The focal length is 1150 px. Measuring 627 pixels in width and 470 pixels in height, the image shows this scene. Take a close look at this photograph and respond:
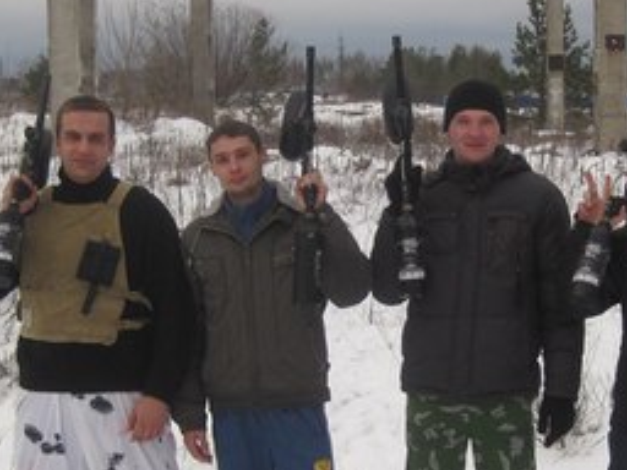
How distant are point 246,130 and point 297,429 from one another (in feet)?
3.37

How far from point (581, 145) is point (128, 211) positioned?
1513 cm

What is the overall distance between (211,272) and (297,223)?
34cm

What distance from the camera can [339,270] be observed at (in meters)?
3.82

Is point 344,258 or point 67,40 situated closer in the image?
point 344,258

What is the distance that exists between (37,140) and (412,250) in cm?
134

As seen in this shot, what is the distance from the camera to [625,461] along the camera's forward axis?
3.88 metres

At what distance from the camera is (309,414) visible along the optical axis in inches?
155

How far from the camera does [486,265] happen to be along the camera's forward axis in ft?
12.6

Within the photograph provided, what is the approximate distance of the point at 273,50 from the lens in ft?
97.9

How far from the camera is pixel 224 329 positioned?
3958 millimetres

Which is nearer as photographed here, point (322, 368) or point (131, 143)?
point (322, 368)

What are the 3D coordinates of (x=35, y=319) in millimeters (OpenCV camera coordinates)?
(-934, 290, 4006)

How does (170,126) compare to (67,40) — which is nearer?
(67,40)

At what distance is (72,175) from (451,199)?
51.3 inches

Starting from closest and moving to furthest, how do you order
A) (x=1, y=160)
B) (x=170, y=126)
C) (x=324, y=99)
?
(x=1, y=160) → (x=170, y=126) → (x=324, y=99)

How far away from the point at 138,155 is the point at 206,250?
38.8ft

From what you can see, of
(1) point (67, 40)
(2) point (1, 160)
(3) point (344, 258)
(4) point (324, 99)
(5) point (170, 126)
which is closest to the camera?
(3) point (344, 258)

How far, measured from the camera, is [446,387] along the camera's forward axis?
12.7 feet

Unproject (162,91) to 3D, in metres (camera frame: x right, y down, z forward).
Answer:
(-3.46, -3.31, 27.49)

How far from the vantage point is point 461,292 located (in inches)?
153

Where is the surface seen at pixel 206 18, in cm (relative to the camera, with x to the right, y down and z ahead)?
(-204, -420, 2300)

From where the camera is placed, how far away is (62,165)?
4.07 m
